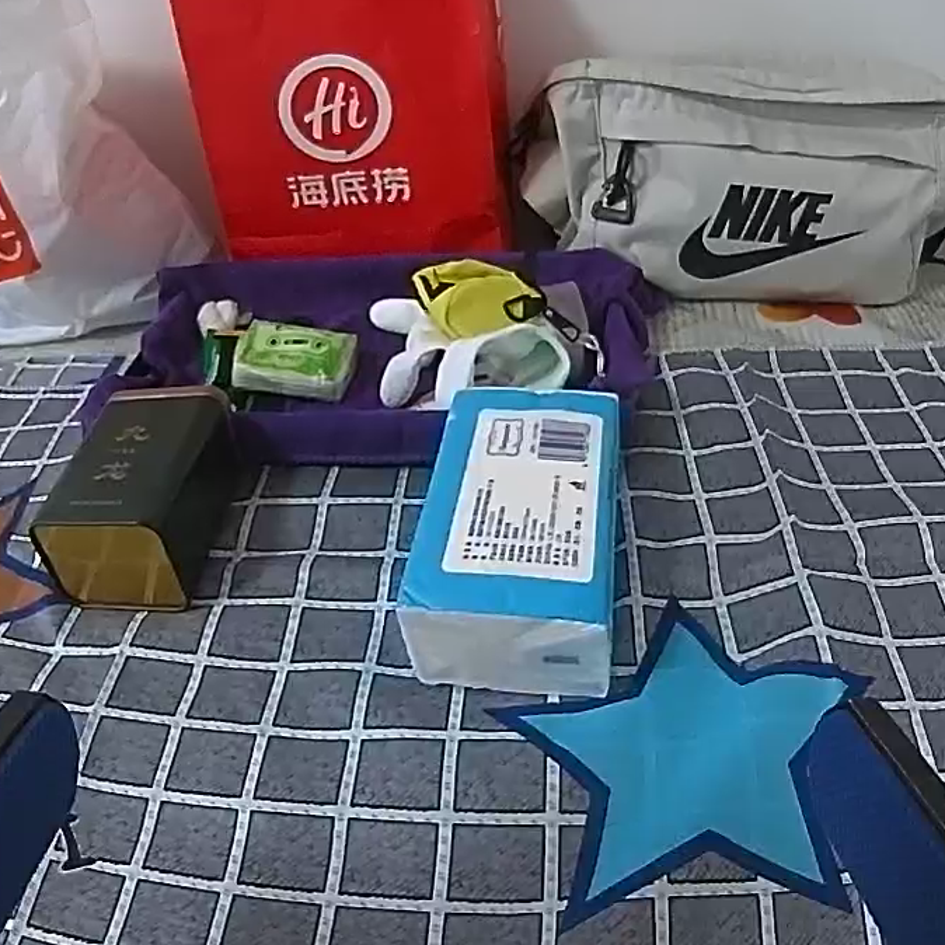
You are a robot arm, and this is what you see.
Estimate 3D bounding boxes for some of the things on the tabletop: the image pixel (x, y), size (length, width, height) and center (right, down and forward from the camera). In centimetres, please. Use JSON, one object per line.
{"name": "blue tissue pack", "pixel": [508, 578], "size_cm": [14.5, 8.8, 5.7], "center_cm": [2.4, 3.3, 41.3]}

